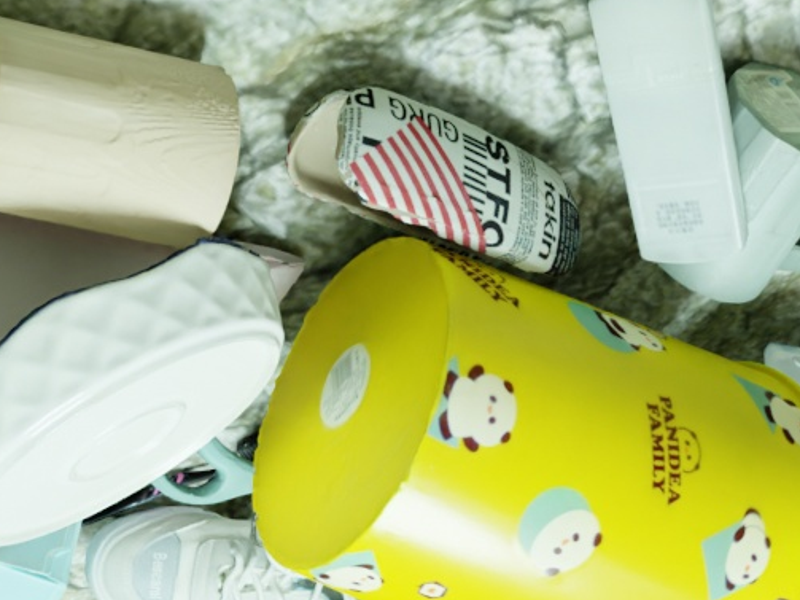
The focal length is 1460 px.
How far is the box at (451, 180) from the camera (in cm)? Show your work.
Opposite edges: (299, 125), (580, 232)
Real span ≈ 15.4 cm
Span in pixels = √((580 − 299)² + (232 − 125)²) = 301 px
Distance = focal length × real span ÷ span in pixels = 1460 × 15.4 ÷ 301 = 74.7 cm
